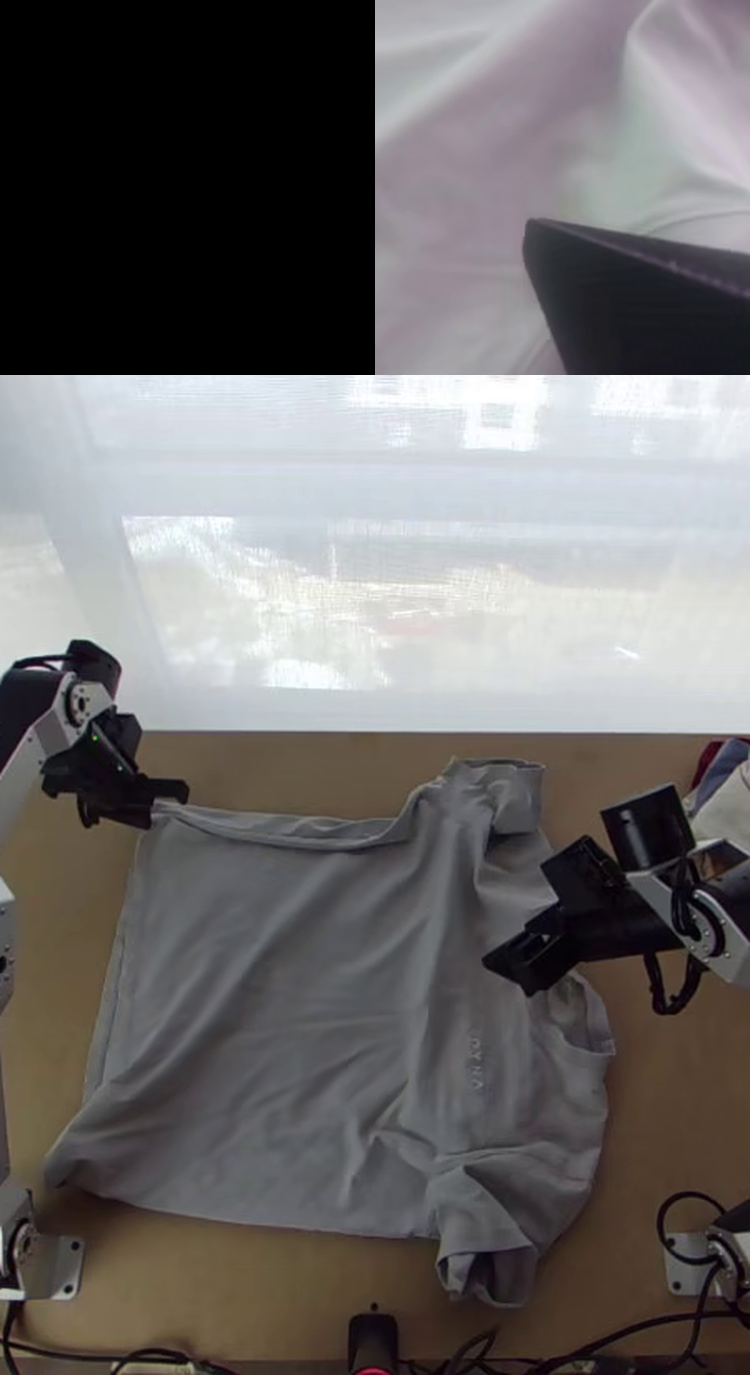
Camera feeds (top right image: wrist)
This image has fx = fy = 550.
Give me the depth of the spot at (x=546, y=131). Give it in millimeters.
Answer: 278 millimeters
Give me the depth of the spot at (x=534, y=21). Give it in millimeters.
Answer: 272 millimeters
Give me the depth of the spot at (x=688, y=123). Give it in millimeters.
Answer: 238 millimeters
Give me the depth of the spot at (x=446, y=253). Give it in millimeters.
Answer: 263 millimeters
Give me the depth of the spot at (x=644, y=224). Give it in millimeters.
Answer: 226 millimeters
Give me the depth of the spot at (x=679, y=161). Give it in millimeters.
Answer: 227 millimeters
